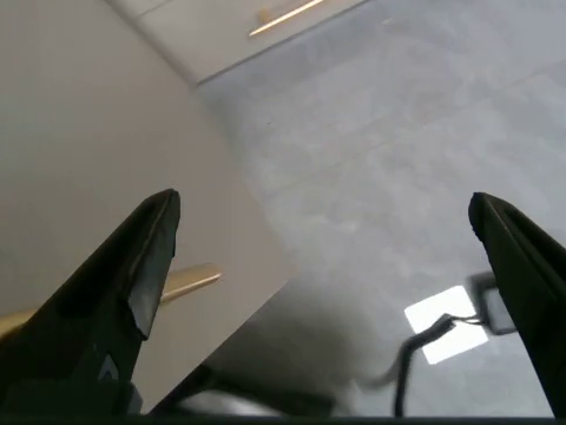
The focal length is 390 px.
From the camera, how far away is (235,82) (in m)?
0.811

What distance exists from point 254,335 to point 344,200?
1.044ft

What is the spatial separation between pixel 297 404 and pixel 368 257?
0.324m

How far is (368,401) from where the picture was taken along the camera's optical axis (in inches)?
29.11

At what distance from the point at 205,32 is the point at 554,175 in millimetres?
685

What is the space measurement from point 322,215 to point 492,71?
44.6 cm

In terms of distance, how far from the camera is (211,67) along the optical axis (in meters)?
0.700

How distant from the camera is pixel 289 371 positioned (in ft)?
2.494

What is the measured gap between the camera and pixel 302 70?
0.796 metres

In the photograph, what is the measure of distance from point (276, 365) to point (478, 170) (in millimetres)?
552

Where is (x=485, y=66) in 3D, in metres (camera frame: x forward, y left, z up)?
(0.753, -0.404, 0.292)

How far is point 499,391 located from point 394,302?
0.266m

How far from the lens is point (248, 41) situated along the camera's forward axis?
2.175 feet

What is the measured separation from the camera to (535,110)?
2.433 ft

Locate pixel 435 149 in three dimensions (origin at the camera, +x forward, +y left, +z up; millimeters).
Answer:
(762, -306, 127)

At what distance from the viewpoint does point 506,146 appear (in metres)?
0.744

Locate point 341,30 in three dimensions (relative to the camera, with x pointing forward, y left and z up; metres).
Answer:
(0.788, -0.120, 0.375)

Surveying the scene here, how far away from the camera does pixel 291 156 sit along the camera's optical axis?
0.782m
